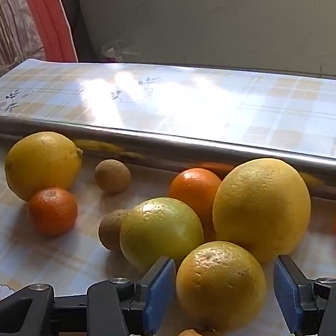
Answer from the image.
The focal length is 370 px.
the dimpled yellow-orange citrus at (x=221, y=286) measured width: 4 cm
depth reading for the dimpled yellow-orange citrus at (x=221, y=286): 17 cm
